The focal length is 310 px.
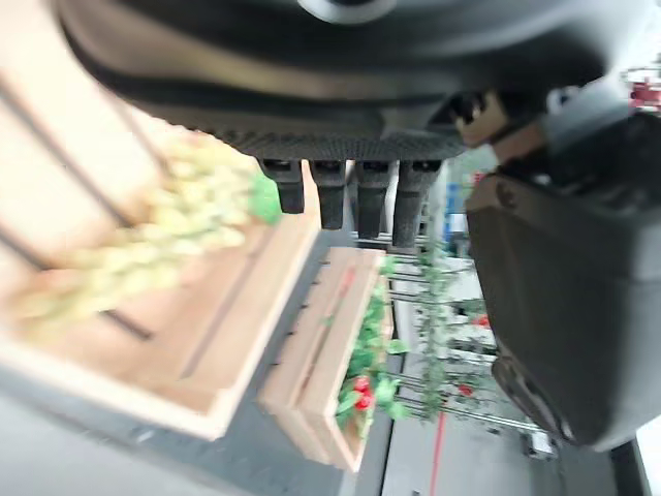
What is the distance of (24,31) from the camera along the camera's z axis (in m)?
0.238

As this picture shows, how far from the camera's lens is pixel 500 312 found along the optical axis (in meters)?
0.082

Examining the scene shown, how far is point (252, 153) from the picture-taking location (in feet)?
0.269

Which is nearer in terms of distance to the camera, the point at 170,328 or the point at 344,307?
the point at 170,328

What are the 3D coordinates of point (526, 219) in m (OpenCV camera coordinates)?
(0.035, -0.008, 0.062)

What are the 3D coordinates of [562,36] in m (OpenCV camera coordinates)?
(0.029, -0.030, 0.043)

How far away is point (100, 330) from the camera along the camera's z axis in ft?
0.993

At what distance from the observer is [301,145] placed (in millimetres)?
72

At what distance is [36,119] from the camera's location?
252 mm

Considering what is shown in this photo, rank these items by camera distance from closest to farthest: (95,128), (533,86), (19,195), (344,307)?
(533,86) < (19,195) < (95,128) < (344,307)

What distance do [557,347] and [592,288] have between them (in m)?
0.019

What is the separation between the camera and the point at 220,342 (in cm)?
32.9

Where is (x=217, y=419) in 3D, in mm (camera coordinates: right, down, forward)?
(-115, 143, 277)

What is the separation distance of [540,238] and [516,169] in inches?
0.55

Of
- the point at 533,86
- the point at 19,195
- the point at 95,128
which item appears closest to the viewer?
the point at 533,86

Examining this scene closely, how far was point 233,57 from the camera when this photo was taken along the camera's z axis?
0.046 meters

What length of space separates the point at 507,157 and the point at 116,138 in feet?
1.251

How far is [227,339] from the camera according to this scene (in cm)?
33.0

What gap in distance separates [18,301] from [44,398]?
108 millimetres

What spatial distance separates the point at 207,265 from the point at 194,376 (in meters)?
0.154

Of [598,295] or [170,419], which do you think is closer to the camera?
[598,295]

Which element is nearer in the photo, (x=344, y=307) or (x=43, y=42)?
(x=43, y=42)

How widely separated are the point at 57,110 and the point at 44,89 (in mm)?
17
